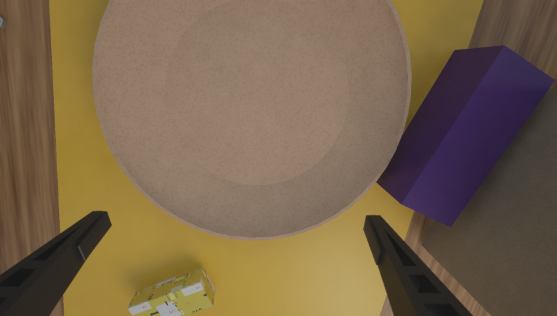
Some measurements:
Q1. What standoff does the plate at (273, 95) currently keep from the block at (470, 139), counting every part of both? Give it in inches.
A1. 0.6 inches.

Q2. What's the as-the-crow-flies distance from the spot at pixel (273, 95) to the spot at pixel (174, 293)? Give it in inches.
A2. 8.9 inches.

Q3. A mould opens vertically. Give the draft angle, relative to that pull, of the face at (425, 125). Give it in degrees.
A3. 0 deg.

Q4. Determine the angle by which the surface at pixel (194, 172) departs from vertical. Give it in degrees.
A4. 68 deg.

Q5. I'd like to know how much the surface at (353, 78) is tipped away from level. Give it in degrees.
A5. 21 deg.

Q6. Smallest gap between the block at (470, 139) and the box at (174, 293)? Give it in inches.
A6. 8.3 inches.

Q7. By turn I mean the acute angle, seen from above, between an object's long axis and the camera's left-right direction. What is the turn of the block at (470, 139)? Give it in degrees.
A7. 63 deg.

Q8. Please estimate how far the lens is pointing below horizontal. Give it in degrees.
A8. 72 deg.

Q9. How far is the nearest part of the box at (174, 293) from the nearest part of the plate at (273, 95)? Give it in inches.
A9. 2.3 inches.

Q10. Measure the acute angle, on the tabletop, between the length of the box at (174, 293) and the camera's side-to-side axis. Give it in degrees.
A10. 19 deg.

